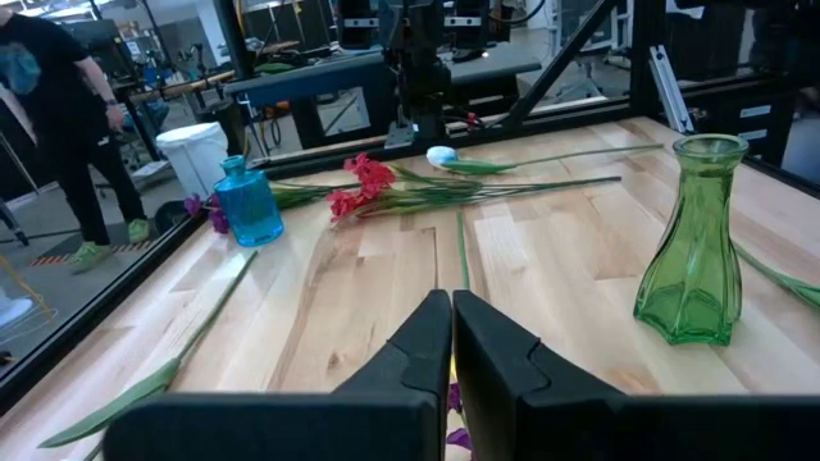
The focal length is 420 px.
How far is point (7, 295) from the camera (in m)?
2.497
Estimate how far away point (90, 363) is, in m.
0.374
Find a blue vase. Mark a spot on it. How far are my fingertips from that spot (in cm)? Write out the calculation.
Where the fingertips would meet: at (452, 306), depth ≈ 11.0 cm
Blue vase: at (244, 190), depth ≈ 50.6 cm
Ahead = object depth - fingertip depth = 50.6 - 11.0 = 39.6 cm
Right of the fingertips ≈ -21.7 cm
Down from the fingertips ≈ -7.3 cm
Distance = √(ahead² + right² + down²) = √(39.6² + (-21.7)² + (-7.3)²) = 45.7 cm
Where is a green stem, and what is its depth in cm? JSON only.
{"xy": [197, 334], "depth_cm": 38.2}
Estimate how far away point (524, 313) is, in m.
0.326
